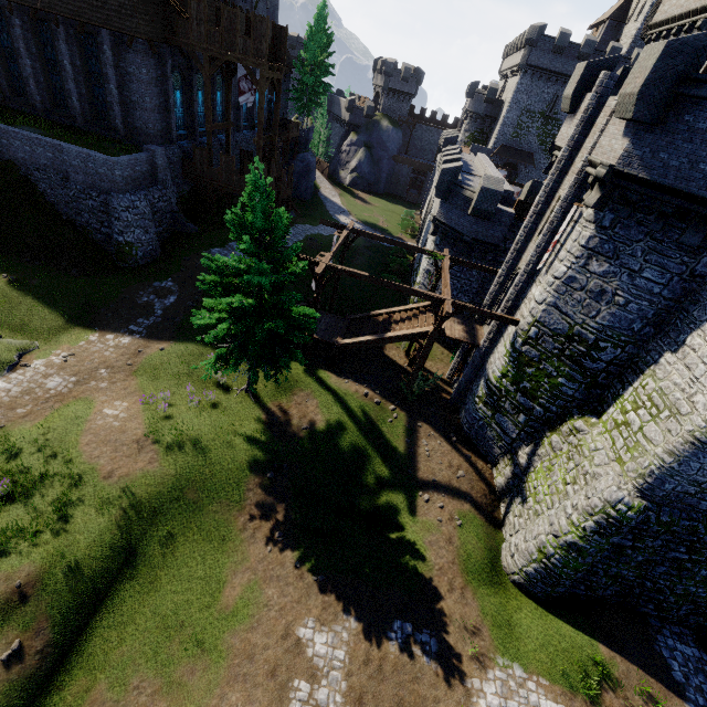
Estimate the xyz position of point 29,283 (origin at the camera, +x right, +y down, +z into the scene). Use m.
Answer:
(-19.40, -4.20, 21.16)

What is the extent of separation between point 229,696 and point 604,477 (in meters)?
13.9

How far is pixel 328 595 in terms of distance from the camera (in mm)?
12766

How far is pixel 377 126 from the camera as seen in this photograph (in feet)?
189

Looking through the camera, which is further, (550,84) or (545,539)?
(550,84)

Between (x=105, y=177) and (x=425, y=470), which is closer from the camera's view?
(x=425, y=470)

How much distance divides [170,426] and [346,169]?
5570 centimetres

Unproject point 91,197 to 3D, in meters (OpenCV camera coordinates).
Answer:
(-16.80, -10.01, 22.64)

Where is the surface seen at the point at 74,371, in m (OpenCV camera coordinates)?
(-14.26, 0.93, 18.08)

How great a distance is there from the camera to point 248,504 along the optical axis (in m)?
14.6

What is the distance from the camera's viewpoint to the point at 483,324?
2106 cm

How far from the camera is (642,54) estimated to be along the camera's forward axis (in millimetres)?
10609

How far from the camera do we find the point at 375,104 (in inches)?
2391

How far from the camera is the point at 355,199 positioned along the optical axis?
54.8 m

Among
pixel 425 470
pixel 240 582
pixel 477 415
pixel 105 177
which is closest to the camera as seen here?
pixel 240 582

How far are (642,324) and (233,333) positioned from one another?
1534 cm

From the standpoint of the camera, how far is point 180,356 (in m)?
19.3

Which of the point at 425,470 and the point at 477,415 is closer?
the point at 425,470

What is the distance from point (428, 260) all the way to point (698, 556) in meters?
21.4

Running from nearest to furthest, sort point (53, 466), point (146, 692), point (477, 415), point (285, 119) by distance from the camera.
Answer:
point (146, 692) < point (53, 466) < point (477, 415) < point (285, 119)

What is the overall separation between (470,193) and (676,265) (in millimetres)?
13359

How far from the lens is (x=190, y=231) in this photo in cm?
2666

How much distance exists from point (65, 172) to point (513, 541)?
32308mm
